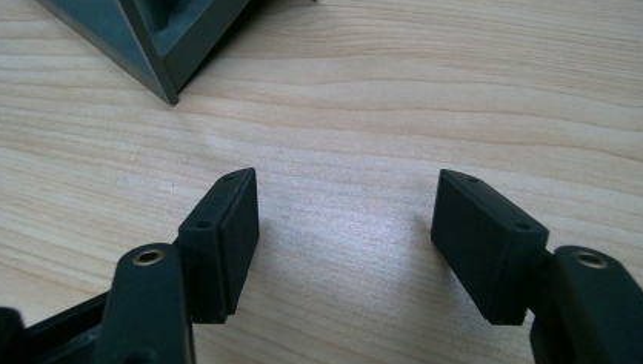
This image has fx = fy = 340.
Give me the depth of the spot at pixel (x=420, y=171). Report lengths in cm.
approx. 11.8 cm
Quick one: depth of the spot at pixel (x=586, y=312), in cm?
approx. 4.7 cm
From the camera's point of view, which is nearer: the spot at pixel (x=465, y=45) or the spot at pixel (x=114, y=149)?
the spot at pixel (x=114, y=149)
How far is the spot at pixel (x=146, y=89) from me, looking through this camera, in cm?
approx. 13.6 cm
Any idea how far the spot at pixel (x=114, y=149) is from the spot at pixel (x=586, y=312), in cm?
approx. 13.9 cm
